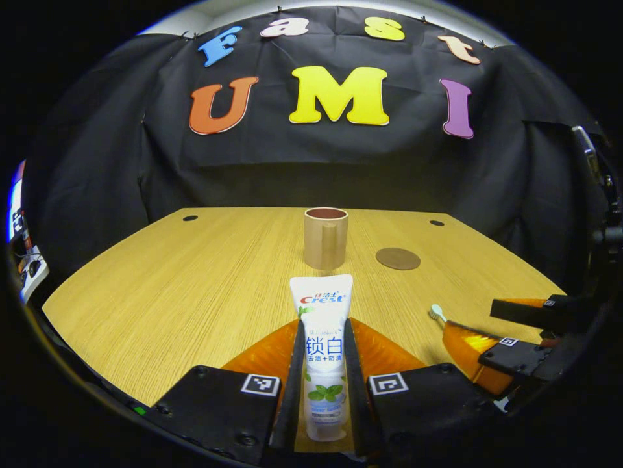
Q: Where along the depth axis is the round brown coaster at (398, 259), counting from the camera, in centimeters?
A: 36.3 cm
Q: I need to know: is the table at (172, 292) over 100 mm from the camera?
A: yes
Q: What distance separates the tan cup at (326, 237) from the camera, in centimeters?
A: 29.4 cm
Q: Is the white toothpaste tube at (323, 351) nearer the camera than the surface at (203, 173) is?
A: yes
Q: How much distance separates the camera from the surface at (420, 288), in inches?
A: 11.0 in
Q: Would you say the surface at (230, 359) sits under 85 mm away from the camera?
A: no
